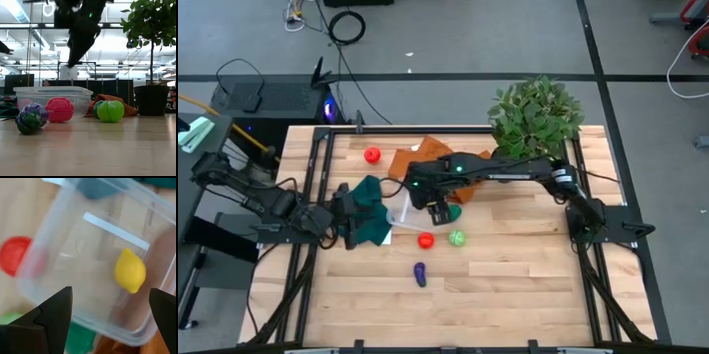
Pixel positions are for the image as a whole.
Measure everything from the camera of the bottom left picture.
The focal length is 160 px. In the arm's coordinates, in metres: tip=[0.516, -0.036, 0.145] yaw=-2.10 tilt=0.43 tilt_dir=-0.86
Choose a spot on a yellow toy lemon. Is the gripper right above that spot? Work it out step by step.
Yellow toy lemon: pixel (130, 270)
Where the gripper would land: (88, 284)
Offset right in the picture ≈ 0.053 m
Offset up in the picture ≈ 0.021 m
Picture right, in the arm's axes = (cos(yaw), sin(yaw)) = (cos(-2.10), sin(-2.10)) = (-0.505, -0.863)
Picture up, in the arm's axes = (-sin(yaw), cos(yaw)) = (0.863, -0.505)
Move = offset right * picture right + offset up * picture up = 0.053 * (-0.505, -0.863) + 0.021 * (0.863, -0.505) = (-0.009, -0.056) m
Target = tip + move = (0.516, -0.036) + (-0.009, -0.056) = (0.507, -0.092) m
Length of the move = sqrt((-0.009)^2 + (-0.056)^2) = 0.057 m
Lined up (within 0.02 m)? 0.057 >= 0.02, so no
